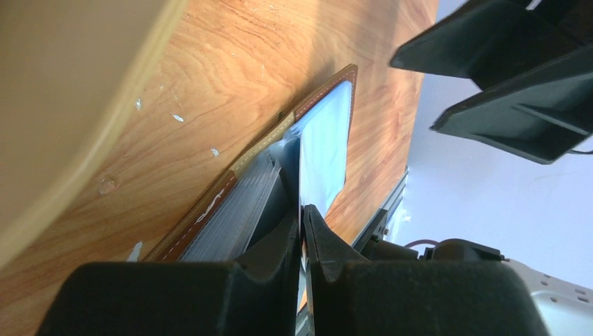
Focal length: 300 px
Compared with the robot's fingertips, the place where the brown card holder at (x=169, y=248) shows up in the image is lower.
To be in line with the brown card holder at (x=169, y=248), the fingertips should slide 0.042 metres left.
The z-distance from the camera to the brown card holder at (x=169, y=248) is 0.098 metres.
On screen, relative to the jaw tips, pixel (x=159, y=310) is lower.
